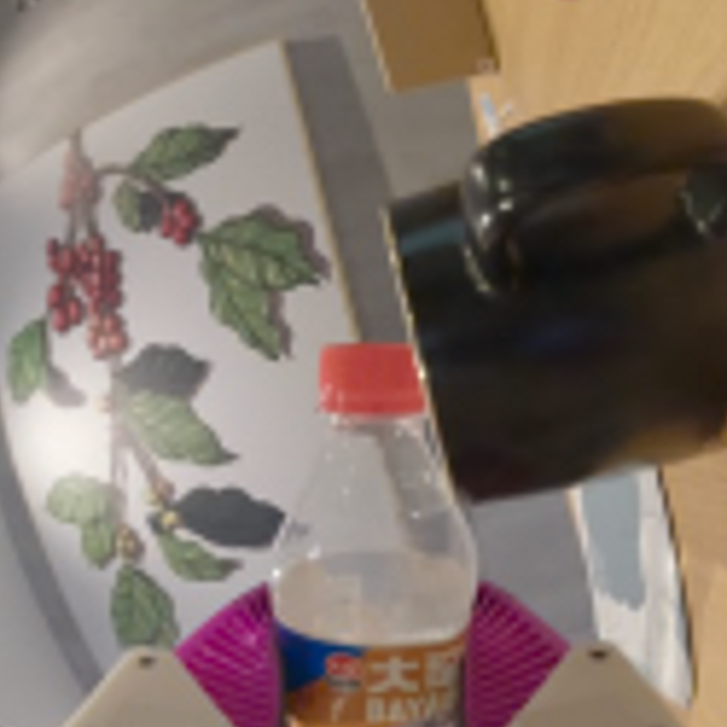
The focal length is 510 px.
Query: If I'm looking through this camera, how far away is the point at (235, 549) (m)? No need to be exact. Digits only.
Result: 1.31
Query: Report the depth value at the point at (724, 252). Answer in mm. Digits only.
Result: 94
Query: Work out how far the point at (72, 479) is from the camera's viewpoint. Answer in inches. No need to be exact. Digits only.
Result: 53
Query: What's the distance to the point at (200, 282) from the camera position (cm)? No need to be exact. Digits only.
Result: 128
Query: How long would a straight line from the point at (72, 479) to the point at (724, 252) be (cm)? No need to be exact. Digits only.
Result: 164
